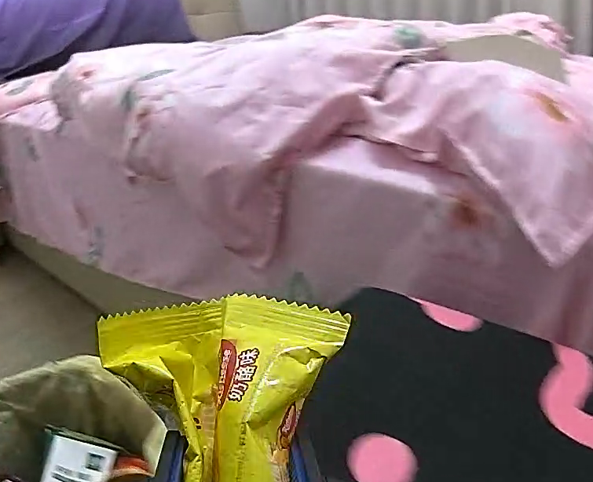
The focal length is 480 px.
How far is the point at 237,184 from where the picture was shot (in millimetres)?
588

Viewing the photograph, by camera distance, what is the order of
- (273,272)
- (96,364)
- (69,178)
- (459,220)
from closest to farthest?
(96,364), (459,220), (273,272), (69,178)

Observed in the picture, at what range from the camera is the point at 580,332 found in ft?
1.420

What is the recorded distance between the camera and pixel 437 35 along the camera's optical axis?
2.245ft

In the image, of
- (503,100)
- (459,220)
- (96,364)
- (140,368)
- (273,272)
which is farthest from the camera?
(273,272)

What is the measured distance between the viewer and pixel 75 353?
1.124 meters

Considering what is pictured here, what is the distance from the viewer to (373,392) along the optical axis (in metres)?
0.317

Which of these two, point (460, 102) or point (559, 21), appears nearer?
point (460, 102)

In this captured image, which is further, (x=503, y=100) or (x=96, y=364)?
(x=503, y=100)

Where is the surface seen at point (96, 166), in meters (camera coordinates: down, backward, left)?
(-0.164, -0.927, 0.401)

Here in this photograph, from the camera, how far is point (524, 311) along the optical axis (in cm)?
44.8

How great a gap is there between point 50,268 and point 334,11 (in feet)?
6.434

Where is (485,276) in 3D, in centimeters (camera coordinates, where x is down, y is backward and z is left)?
(3.1, -47.3, -19.5)

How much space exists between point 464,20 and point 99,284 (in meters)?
1.951

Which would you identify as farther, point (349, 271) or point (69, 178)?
point (69, 178)

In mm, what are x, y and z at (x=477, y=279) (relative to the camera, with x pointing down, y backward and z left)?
(34, -479, -189)

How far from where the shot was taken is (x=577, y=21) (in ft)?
5.420

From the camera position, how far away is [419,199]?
0.500m

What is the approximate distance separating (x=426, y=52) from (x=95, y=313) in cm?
108.8

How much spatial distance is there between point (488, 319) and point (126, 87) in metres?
0.578

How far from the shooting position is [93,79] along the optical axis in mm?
794

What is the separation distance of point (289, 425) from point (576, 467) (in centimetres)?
26.7

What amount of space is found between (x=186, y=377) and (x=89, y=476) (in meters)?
0.299
